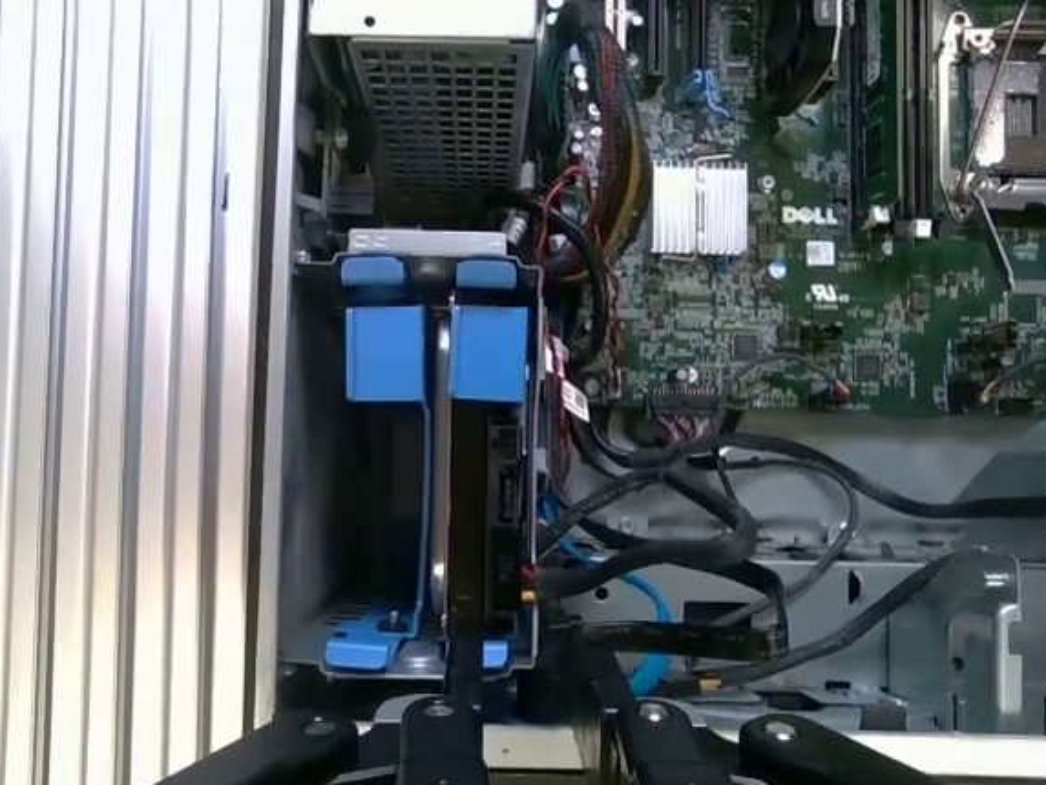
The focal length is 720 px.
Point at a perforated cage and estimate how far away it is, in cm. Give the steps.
Location: (446, 101)
Endpoints: (376, 118), (525, 120)
Size in the image = √((525 - 376)² + (120 - 118)²) = 149 px
Real size ≈ 5.0 cm
Depth = focal length × real size / size in the image = 720 × 5.0 / 149 = 24.2 cm
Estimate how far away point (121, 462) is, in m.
0.357
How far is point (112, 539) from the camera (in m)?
0.355
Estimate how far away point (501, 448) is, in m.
0.202
